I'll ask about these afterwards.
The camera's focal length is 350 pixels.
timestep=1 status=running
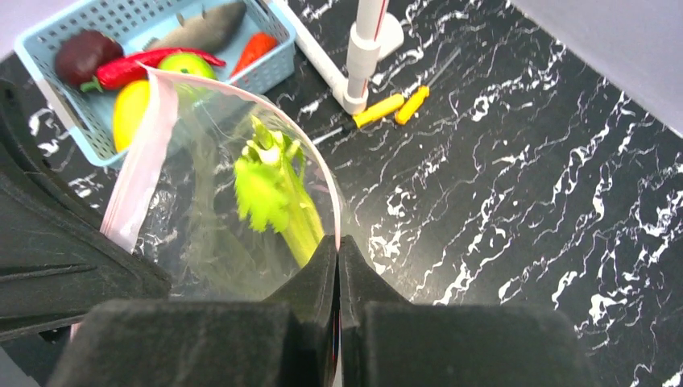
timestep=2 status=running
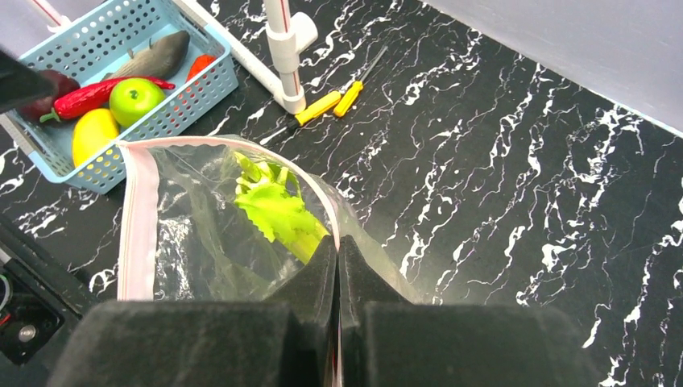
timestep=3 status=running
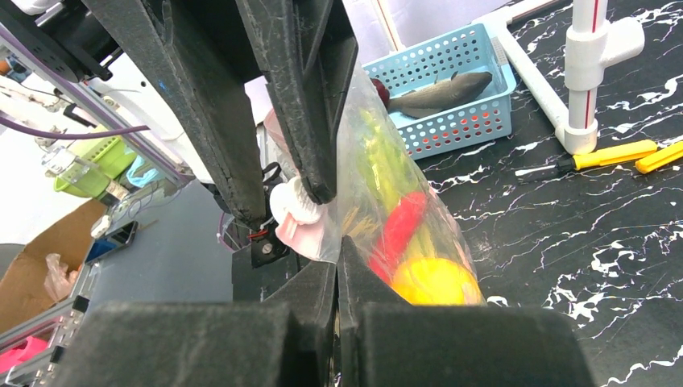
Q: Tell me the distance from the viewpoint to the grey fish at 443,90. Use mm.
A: 581 mm.
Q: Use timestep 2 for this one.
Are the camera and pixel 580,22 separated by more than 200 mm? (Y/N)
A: Y.
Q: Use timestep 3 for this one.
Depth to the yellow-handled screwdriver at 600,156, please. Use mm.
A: 412 mm.
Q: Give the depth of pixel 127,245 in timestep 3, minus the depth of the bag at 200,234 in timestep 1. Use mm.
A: 630 mm.
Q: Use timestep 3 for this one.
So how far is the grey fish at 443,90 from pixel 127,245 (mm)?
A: 768 mm.
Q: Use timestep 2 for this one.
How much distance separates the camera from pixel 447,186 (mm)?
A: 519 mm.
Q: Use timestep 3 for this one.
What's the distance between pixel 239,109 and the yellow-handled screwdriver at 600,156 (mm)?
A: 447 mm.
